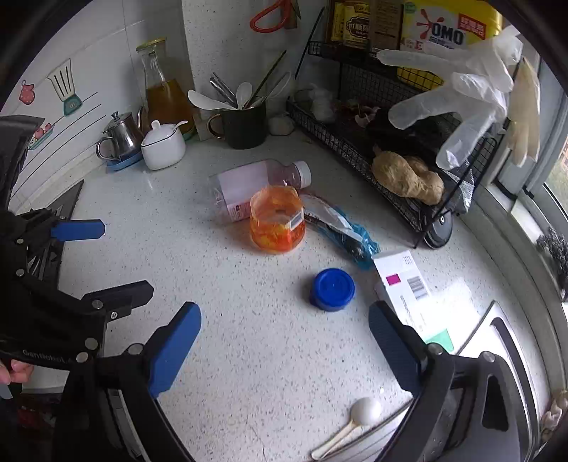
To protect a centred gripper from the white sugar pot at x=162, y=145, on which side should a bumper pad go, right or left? left
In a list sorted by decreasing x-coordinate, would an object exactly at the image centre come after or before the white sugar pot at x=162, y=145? before
